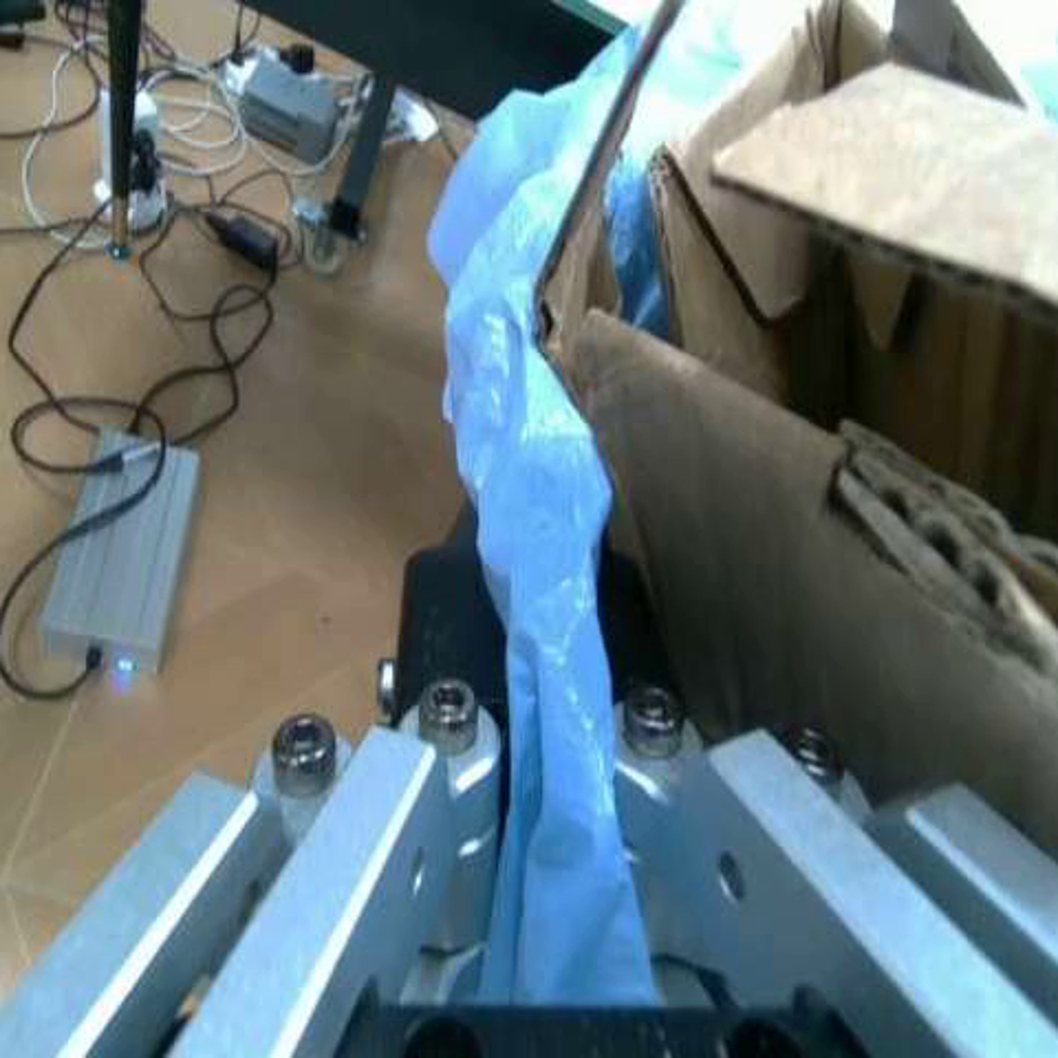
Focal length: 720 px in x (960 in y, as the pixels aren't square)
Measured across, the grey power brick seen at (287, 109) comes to 0.19 m.
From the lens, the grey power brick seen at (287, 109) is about 1.44 m away.
